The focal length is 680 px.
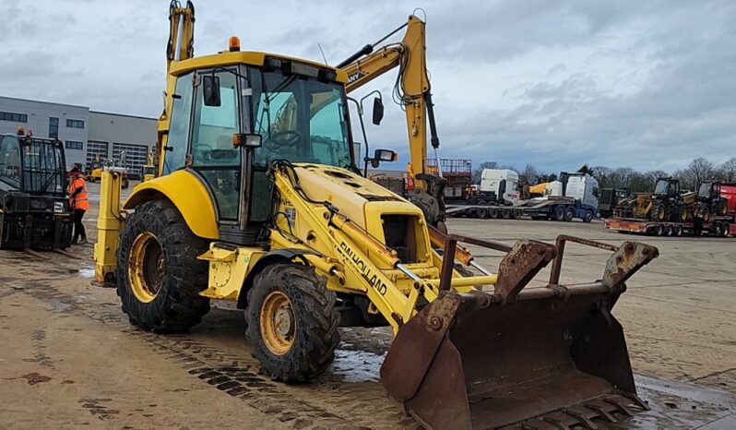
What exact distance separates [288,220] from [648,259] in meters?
3.02

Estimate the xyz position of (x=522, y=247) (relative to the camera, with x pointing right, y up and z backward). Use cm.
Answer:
(96, -20, -424)

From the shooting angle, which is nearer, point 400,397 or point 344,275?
point 400,397

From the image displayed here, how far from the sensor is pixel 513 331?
16.6 feet

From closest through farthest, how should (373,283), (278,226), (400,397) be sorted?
(400,397), (373,283), (278,226)

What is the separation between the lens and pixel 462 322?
4621 mm

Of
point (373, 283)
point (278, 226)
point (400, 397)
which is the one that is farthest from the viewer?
point (278, 226)

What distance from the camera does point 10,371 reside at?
5.40 m

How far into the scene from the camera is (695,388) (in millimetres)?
6109

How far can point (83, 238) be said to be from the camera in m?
16.0

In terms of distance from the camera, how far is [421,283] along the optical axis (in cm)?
490

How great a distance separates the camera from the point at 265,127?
6.48m

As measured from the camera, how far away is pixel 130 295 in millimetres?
7121

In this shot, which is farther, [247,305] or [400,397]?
[247,305]

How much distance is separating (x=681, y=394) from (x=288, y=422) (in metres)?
3.47

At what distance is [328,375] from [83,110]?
75.9 m

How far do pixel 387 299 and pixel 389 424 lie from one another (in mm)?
879

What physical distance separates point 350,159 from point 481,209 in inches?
1211

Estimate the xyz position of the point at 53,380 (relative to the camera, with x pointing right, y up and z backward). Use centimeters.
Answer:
(-241, -126, -523)

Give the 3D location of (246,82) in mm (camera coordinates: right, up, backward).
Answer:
(-1133, 1237, -6398)

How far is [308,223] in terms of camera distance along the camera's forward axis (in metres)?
5.90

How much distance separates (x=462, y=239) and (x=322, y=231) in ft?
3.83

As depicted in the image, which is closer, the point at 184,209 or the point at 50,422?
the point at 50,422
